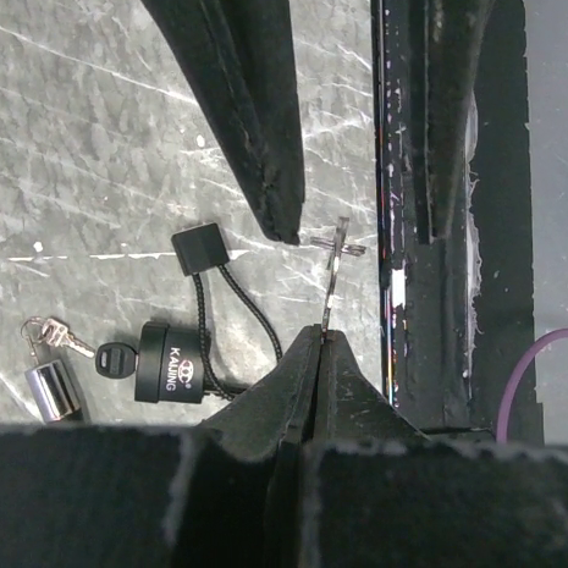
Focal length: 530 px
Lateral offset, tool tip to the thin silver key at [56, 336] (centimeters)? 21.2 centimeters to the left
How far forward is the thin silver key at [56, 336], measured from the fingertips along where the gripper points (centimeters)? 13.0 centimeters
